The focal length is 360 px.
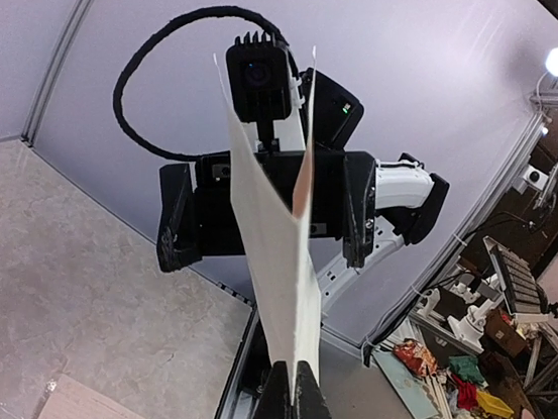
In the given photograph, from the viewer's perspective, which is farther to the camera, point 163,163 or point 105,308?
point 163,163

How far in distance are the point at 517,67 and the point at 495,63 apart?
0.06 metres

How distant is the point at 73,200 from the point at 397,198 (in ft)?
2.10

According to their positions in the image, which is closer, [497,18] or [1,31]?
[1,31]

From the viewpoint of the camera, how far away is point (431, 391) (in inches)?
31.46

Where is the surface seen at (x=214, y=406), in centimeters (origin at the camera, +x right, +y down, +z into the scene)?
(-9.7, 29.4, 47.3)

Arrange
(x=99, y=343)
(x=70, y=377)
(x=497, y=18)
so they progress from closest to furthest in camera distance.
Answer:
(x=70, y=377)
(x=99, y=343)
(x=497, y=18)

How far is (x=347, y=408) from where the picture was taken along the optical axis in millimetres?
611

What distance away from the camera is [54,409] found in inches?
12.04

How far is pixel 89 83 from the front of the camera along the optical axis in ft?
2.40

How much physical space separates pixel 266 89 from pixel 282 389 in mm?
169

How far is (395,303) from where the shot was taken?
793 millimetres

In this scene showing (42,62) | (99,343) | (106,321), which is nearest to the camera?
(99,343)

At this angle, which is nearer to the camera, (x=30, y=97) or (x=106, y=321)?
(x=106, y=321)

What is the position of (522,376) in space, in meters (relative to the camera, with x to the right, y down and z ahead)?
(2.397, 1.680, 2.700)

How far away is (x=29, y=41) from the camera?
59.3cm

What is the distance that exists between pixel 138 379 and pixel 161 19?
692mm

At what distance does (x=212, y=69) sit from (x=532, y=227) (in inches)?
29.11

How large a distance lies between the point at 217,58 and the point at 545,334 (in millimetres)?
3876

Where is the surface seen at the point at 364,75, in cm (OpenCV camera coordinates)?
(17.0, -26.6, 66.2)

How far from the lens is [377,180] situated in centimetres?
39.8

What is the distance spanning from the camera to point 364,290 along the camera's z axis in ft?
2.60

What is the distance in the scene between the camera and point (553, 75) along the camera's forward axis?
19.57 inches
